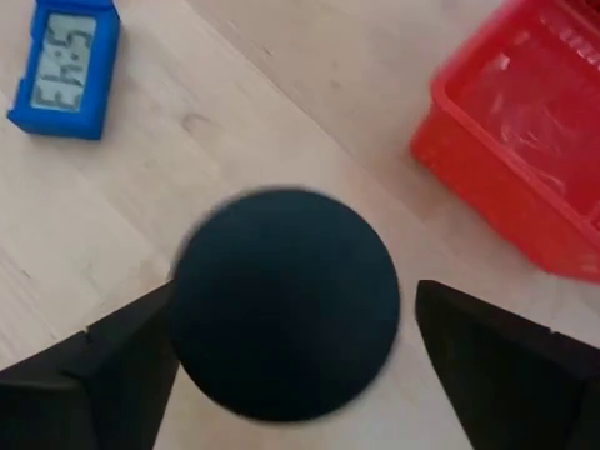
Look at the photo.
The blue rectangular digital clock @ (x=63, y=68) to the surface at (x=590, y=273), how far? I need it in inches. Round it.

Approximately 9 inches

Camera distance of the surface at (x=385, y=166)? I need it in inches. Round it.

Approximately 8 inches

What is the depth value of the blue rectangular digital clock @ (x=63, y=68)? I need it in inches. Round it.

Approximately 6 inches

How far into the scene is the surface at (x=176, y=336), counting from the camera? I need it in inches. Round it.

Approximately 3 inches

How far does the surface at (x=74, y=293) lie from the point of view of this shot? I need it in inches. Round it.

Approximately 6 inches

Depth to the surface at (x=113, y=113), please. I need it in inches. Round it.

Approximately 7 inches

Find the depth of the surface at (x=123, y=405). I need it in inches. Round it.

Approximately 3 inches

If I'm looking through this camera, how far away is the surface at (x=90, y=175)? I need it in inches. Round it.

Approximately 7 inches

